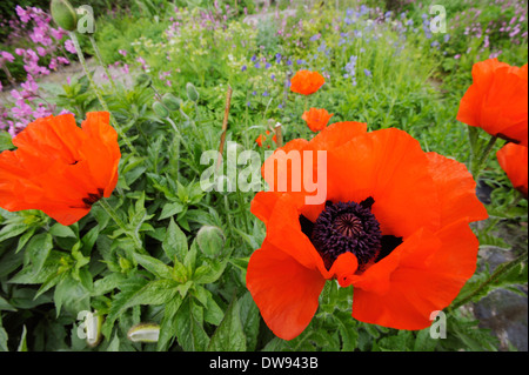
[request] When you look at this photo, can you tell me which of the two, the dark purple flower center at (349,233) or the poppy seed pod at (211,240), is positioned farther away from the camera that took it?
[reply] poppy seed pod
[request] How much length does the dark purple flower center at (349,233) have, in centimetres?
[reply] 6
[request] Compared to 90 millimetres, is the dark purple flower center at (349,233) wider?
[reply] No
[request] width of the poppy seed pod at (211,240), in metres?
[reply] 0.02
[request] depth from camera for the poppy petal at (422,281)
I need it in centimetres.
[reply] 17
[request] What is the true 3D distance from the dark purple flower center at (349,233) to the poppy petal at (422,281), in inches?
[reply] 2
